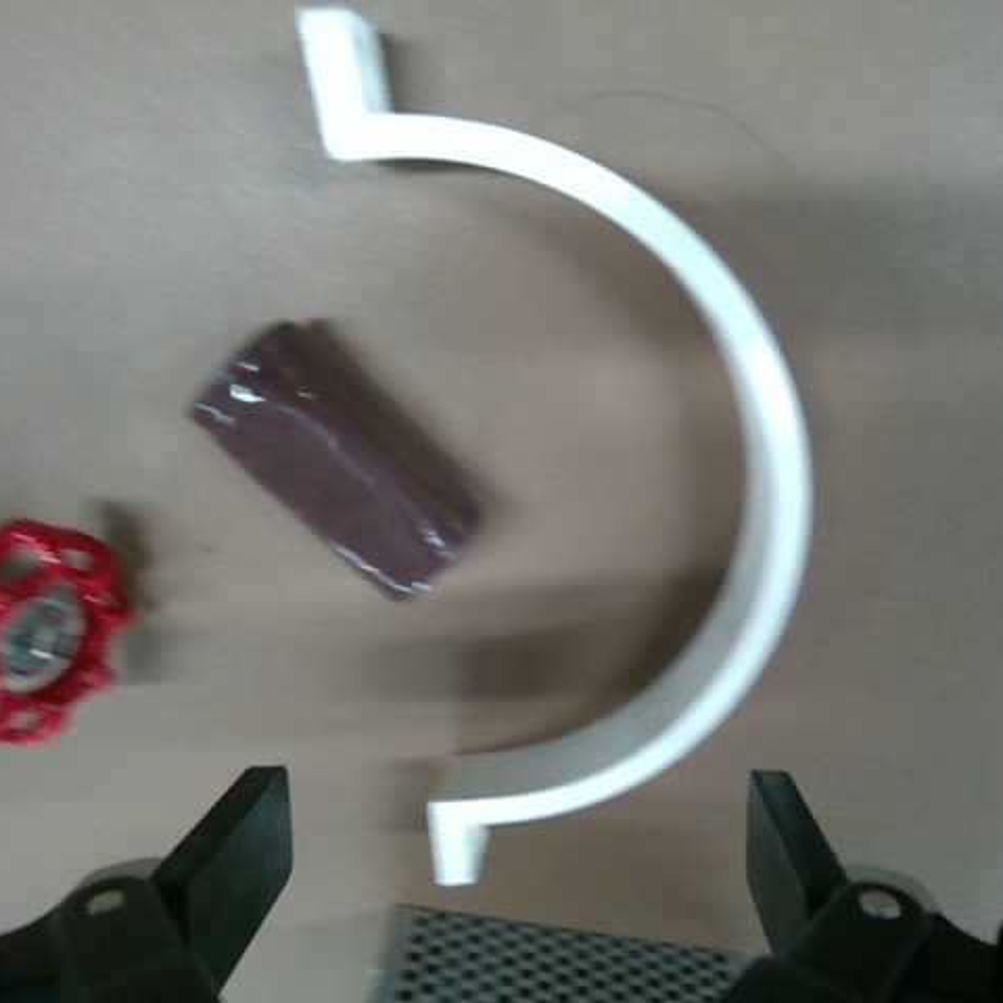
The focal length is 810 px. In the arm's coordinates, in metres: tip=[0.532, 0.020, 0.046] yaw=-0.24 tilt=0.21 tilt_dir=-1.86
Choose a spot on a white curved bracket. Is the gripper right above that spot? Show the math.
White curved bracket: pixel (565, 774)
Where the gripper would land: (531, 685)
Error right in the image ≈ 0.009 m
Error up in the image ≈ -0.015 m
Image right, in the arm's axes = (cos(yaw), sin(yaw)) = (cos(-0.24), sin(-0.24)) = (0.971, -0.238)
Image up, in the arm's axes = (-sin(yaw), cos(yaw)) = (0.238, 0.971)
Move = error right * image right + error up * image up = 0.009 * (0.971, -0.238) + (-0.015) * (0.238, 0.971) = (0.005, -0.017) m
New position = tip + move = (0.532, 0.020) + (0.005, -0.017) = (0.537, 0.003) m
Length of the move = sqrt(0.005^2 + (-0.017)^2) = 0.018 m
Lined up (within 0.02 m)? 0.018 < 0.02, so yes
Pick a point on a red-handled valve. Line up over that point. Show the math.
Red-handled valve: pixel (15, 615)
Where the gripper would land: (531, 685)
Error right in the image ≈ -0.107 m
Error up in the image ≈ 0.038 m
Image right, in the arm's axes = (cos(yaw), sin(yaw)) = (cos(-0.24), sin(-0.24)) = (0.971, -0.238)
Image up, in the arm's axes = (-sin(yaw), cos(yaw)) = (0.238, 0.971)
Move = error right * image right + error up * image up = -0.107 * (0.971, -0.238) + 0.038 * (0.238, 0.971) = (-0.095, 0.062) m
New position = tip + move = (0.532, 0.020) + (-0.095, 0.062) = (0.437, 0.082) m
Length of the move = sqrt((-0.095)^2 + 0.062^2) = 0.113 m
Lined up before the move (within 0.02 m)? 0.113 >= 0.02, so no
